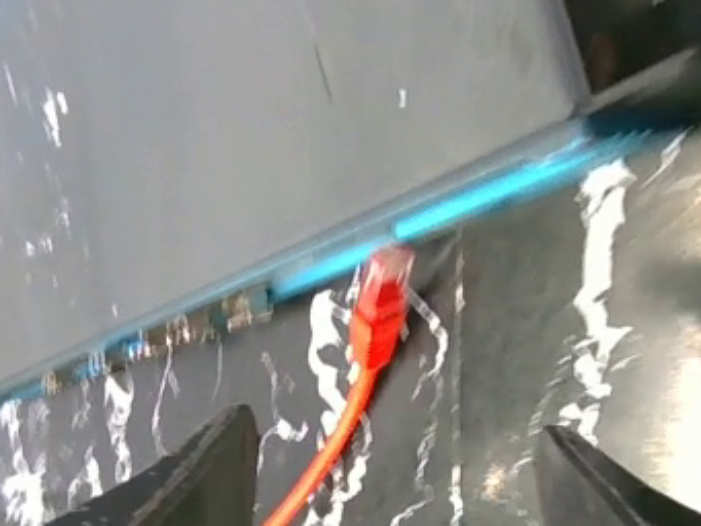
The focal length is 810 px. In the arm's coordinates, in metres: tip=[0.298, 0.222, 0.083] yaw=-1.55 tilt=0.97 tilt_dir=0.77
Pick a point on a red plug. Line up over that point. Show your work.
Red plug: pixel (383, 292)
Spot straight below the gripper: (592, 369)
Gap right in the picture ≈ -0.064 m
Gap up in the picture ≈ 0.013 m
Picture right, in the arm's axes = (cos(yaw), sin(yaw)) = (cos(-1.55), sin(-1.55)) = (0.021, -1.000)
Picture up, in the arm's axes = (-sin(yaw), cos(yaw)) = (1.000, 0.021)
Move = gap right × picture right + gap up × picture up = -0.064 × (0.021, -1.000) + 0.013 × (1.000, 0.021) = (0.012, 0.064) m
Target = tip + move = (0.298, 0.222) + (0.012, 0.064) = (0.310, 0.286) m
Length of the move = √(0.012² + 0.064²) = 0.065 m
Lined up before moving (within 0.02 m)? 0.065 ≥ 0.02, so no
